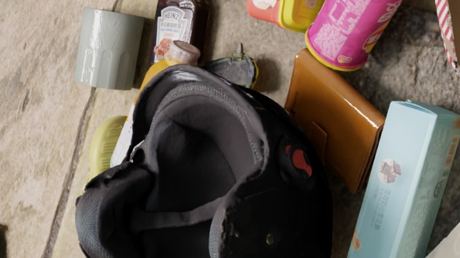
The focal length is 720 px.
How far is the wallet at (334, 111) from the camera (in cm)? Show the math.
Endpoints: (302, 49), (355, 193)
Actual size ≈ 16.5 cm
Size in the image = √((355 − 302)² + (193 − 49)²) = 153 px
Depth = focal length × actual size ÷ size in the image = 720 × 16.5 ÷ 153 = 77.6 cm
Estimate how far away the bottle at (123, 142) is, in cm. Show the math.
Endpoints: (197, 50), (109, 165)
Actual size ≈ 17.8 cm
Size in the image = √((197 − 109)² + (165 − 50)²) = 145 px
Depth = focal length × actual size ÷ size in the image = 720 × 17.8 ÷ 145 = 88.4 cm
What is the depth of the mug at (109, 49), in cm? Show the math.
Endpoints: (114, 11), (103, 88)
Actual size ≈ 10.8 cm
Size in the image = √((114 − 103)² + (88 − 11)²) = 78 px
Depth = focal length × actual size ÷ size in the image = 720 × 10.8 ÷ 78 = 99.7 cm
